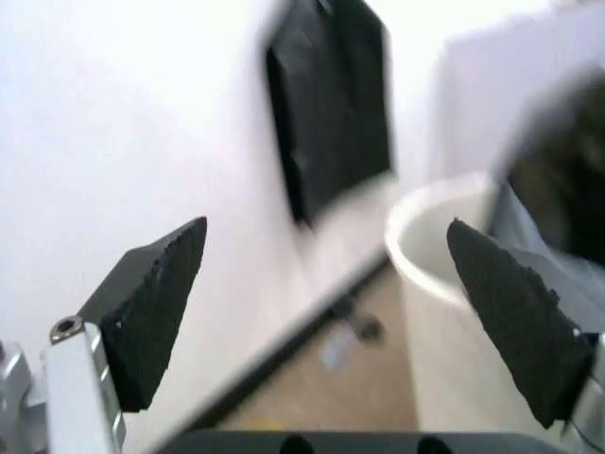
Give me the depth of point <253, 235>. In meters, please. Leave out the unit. 0.558
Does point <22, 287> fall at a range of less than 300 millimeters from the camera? no
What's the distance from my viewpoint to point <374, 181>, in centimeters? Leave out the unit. 72.8
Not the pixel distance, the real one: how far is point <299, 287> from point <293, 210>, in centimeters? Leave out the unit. 13.3
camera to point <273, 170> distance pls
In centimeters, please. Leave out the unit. 57.2
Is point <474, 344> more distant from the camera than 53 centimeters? no
